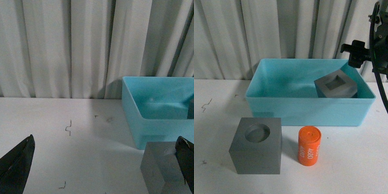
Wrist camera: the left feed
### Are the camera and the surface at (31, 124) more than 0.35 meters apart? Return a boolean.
True

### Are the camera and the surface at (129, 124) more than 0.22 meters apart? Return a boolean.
True

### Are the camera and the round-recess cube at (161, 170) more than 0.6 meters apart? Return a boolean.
False

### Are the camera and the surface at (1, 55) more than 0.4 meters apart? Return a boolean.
True

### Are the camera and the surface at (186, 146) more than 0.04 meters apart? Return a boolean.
True

